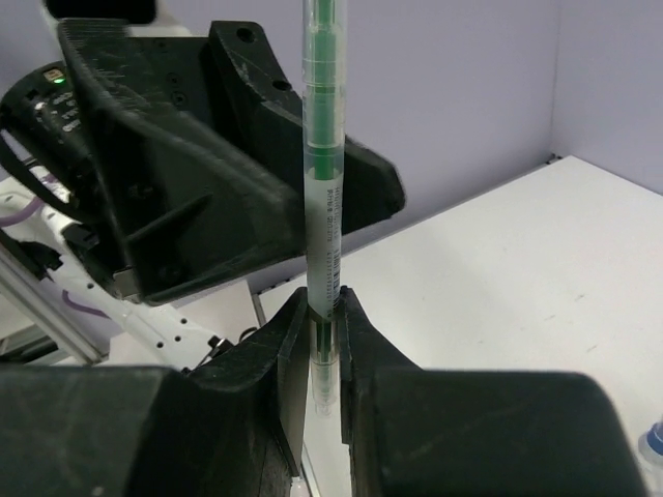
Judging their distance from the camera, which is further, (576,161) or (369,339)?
(576,161)

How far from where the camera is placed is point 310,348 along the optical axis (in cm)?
13.7

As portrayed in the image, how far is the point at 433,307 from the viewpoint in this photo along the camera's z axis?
2.056 feet

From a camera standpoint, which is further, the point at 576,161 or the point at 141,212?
the point at 576,161

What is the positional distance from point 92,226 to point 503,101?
2.472 feet

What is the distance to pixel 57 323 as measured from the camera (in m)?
0.662

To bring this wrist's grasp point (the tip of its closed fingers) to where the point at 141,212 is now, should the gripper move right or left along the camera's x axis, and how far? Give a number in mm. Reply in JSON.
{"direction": "left", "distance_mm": 61}

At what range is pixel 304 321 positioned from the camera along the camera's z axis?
0.385 feet

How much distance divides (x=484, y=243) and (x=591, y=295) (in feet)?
0.609

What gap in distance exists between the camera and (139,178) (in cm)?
13.6

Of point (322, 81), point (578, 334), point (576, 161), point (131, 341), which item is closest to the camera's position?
point (322, 81)

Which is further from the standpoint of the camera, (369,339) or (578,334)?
(578,334)

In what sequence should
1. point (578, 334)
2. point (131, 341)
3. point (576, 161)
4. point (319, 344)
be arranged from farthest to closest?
1. point (576, 161)
2. point (131, 341)
3. point (578, 334)
4. point (319, 344)

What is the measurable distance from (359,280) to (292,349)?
0.623m

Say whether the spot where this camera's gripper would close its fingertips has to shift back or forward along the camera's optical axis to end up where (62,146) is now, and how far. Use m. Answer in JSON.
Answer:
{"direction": "forward", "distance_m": 0.058}

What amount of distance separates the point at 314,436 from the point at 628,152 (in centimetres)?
70.5

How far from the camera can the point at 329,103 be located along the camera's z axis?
0.306 ft

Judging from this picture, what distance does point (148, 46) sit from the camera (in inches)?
6.28

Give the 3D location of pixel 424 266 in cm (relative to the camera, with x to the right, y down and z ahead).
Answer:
(14.3, 3.6, 69.7)

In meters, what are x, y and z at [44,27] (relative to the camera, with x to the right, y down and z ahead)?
(-0.356, -0.262, 0.484)

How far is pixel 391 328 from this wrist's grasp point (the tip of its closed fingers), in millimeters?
484

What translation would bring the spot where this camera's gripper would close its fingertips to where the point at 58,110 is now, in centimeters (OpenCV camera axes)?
(-14.0, -8.9, 5.8)

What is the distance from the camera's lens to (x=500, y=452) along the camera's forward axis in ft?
0.097

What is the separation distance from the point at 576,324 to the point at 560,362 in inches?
2.66

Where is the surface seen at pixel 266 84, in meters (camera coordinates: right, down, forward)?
(-0.028, -0.062, 0.156)

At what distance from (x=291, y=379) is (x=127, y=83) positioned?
0.358 ft

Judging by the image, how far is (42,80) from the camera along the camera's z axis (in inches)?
8.23
